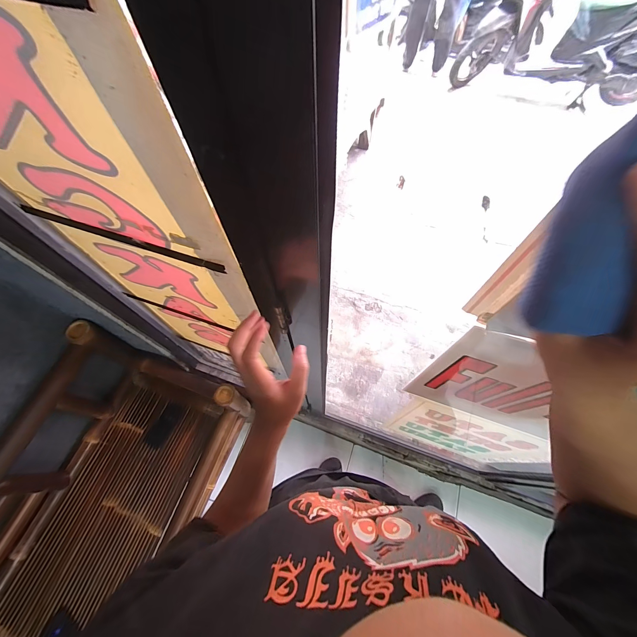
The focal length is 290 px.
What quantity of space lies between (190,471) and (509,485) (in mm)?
1141

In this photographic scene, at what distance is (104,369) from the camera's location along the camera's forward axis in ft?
3.37

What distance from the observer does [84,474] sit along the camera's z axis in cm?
96.9

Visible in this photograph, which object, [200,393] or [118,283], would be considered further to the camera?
[200,393]

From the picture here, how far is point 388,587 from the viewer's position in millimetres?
211

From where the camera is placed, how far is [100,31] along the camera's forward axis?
0.19 m

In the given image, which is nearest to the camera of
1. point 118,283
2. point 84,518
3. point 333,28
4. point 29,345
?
point 333,28

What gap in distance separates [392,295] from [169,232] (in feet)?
4.41

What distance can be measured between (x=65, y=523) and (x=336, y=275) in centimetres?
143.8

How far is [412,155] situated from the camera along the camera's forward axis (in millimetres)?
2258

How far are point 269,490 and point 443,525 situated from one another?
218 millimetres

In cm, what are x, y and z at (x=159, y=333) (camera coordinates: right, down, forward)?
(-53.8, 5.1, 99.7)

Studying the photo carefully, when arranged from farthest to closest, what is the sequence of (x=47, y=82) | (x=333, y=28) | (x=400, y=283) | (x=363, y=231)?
1. (x=363, y=231)
2. (x=400, y=283)
3. (x=47, y=82)
4. (x=333, y=28)

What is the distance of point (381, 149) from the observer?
7.041 feet

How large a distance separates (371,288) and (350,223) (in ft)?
1.66

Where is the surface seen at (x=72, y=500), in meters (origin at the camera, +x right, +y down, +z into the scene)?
(-0.782, 0.580, 0.935)

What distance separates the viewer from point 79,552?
0.88 m

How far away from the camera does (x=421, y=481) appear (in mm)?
1320

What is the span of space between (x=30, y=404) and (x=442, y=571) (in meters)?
1.05

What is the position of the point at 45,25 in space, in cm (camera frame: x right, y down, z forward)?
(-18.0, -19.3, 19.4)

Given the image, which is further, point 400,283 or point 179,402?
point 400,283

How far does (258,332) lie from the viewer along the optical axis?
0.988 feet

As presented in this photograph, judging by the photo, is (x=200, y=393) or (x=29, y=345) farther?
(x=200, y=393)
